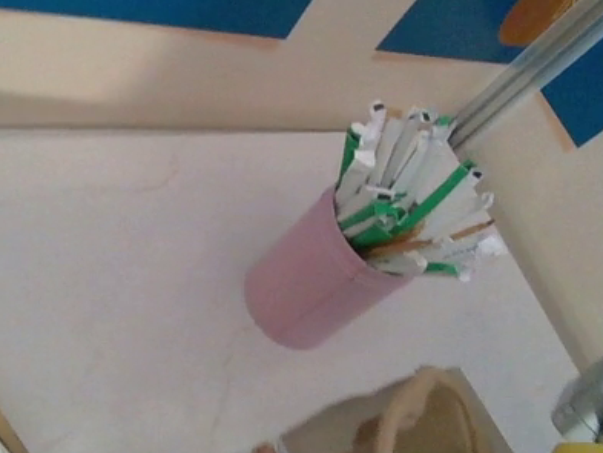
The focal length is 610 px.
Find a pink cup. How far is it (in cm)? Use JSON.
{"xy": [310, 286], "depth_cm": 51.3}
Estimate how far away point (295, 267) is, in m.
0.520
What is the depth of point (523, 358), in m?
0.727
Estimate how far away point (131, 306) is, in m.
0.536
